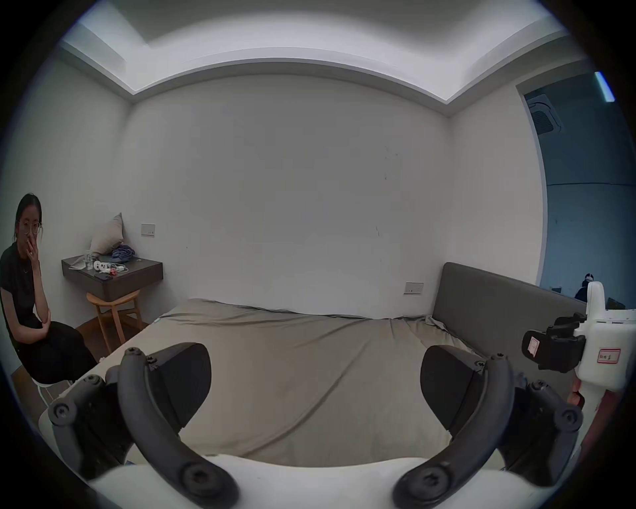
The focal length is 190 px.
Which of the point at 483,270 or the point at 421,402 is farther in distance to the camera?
the point at 483,270

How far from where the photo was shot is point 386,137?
3.875 feet

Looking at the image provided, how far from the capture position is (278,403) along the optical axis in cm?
51.6

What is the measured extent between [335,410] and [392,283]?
101.8cm

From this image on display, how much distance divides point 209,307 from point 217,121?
136.7 cm

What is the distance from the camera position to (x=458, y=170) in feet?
3.912

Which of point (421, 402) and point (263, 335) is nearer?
point (421, 402)

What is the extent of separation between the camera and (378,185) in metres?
1.228

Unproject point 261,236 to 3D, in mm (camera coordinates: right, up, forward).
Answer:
(-375, 124, 1205)

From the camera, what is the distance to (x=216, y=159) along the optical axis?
3.598ft

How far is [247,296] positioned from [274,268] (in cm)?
28.7

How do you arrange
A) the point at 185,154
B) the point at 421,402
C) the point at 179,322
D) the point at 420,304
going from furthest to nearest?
1. the point at 420,304
2. the point at 185,154
3. the point at 179,322
4. the point at 421,402

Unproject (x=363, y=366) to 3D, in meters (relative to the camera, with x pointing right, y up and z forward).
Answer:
(0.216, -0.526, 0.781)

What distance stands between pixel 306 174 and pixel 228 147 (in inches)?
23.93

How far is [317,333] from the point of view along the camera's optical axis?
1064 millimetres

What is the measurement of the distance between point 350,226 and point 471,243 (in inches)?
36.54

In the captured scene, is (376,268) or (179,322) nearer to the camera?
(179,322)

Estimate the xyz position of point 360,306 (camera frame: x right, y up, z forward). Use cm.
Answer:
(31.4, -37.7, 133.7)

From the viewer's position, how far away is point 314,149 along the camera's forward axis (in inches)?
45.48

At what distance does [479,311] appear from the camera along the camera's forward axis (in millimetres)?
877

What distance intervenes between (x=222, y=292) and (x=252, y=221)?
558mm

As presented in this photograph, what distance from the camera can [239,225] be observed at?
3.876 ft

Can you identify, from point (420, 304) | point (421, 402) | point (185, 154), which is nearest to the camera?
point (421, 402)
